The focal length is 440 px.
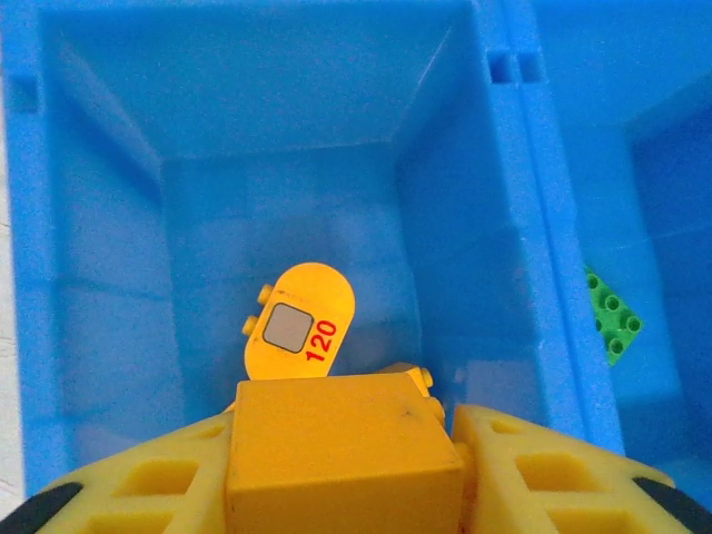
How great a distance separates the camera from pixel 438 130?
0.177 meters

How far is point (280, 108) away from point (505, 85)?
9.7cm

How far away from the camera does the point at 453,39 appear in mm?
154

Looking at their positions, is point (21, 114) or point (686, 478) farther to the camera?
point (686, 478)

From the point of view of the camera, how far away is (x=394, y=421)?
77 mm

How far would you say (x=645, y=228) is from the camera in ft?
0.861

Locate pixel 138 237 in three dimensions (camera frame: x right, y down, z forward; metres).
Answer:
(-0.089, -0.013, 0.184)

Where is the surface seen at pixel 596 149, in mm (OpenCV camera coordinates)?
(151, -73, 265)

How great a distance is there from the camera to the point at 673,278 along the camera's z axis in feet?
0.819

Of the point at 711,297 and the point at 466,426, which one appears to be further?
the point at 711,297

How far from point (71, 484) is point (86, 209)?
10.3cm

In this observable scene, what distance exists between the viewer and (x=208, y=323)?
221 mm

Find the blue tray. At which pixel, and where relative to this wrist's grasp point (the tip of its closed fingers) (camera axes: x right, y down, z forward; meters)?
(100, 224), offset (-0.086, -0.050, 0.056)

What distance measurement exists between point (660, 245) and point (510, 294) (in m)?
0.175

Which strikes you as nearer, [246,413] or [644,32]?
[246,413]

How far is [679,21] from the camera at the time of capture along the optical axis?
6.75 inches

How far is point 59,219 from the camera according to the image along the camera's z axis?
0.121 m

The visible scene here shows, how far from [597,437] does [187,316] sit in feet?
0.599
